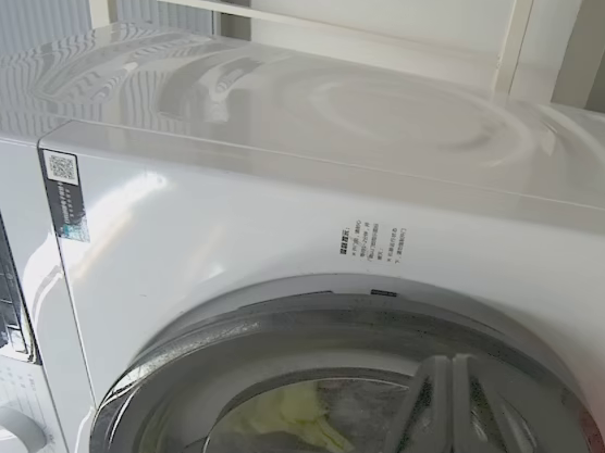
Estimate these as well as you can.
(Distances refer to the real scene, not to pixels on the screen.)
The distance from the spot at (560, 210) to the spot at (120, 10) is 90cm.
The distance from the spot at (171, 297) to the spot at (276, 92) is 19cm.
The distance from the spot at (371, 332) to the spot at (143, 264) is 17cm.
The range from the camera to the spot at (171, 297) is 41cm.
